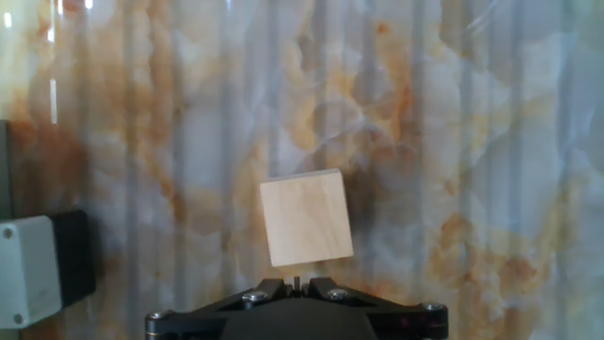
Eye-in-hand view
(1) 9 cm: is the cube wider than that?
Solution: No.
